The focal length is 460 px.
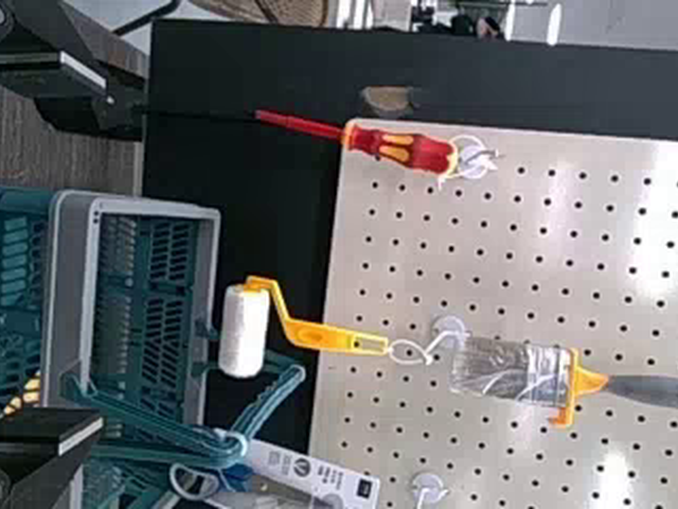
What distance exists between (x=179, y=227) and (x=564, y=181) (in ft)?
1.31

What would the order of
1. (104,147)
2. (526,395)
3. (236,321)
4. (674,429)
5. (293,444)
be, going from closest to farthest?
1. (526,395)
2. (236,321)
3. (674,429)
4. (104,147)
5. (293,444)

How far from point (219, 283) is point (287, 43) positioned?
301mm

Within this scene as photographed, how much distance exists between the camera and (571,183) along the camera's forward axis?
461mm

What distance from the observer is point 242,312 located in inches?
16.60

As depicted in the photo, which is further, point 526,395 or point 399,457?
point 399,457

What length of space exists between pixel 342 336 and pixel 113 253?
275 millimetres

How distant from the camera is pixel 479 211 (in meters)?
0.48

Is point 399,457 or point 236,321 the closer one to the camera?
point 236,321

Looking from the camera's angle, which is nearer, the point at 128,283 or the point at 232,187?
the point at 128,283

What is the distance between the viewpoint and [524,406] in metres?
0.48

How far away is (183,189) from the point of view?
55.7 centimetres

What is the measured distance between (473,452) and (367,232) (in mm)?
260

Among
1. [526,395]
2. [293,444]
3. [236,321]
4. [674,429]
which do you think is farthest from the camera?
[293,444]

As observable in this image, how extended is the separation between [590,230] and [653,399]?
16.5cm

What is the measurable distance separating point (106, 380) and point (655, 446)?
22.69 inches

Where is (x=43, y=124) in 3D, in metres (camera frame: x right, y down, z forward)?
(-0.291, -0.128, 0.435)

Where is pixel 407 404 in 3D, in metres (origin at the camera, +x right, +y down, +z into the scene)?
(0.074, 0.162, 0.501)

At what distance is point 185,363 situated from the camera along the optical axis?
19.08 inches

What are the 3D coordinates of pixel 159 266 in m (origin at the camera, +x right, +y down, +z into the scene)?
(-0.194, 0.013, 0.487)

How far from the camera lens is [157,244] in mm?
487

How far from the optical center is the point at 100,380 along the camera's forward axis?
1.649 feet

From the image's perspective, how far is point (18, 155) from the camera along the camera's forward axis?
411 millimetres
